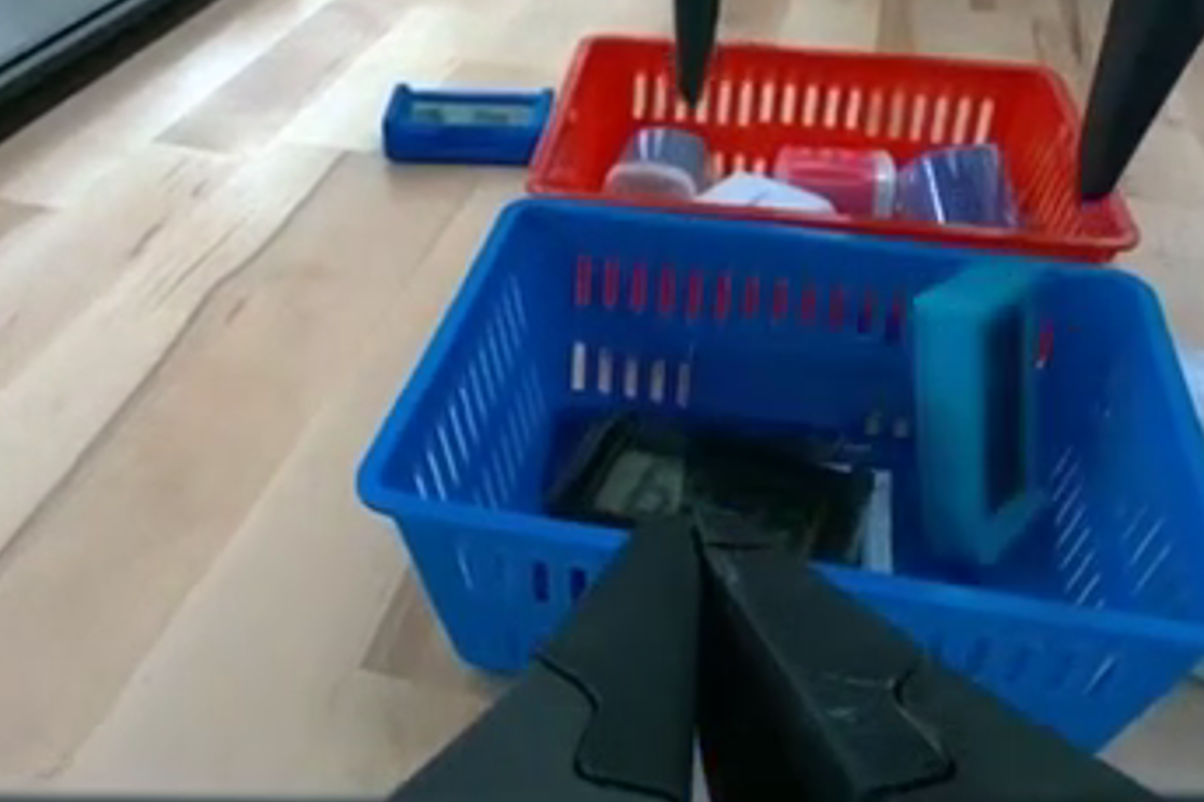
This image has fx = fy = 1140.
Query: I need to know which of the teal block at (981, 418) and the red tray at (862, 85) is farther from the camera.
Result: The red tray
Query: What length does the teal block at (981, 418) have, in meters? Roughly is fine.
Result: 0.07 m
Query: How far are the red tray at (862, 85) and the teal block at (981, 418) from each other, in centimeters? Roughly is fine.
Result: 16 cm
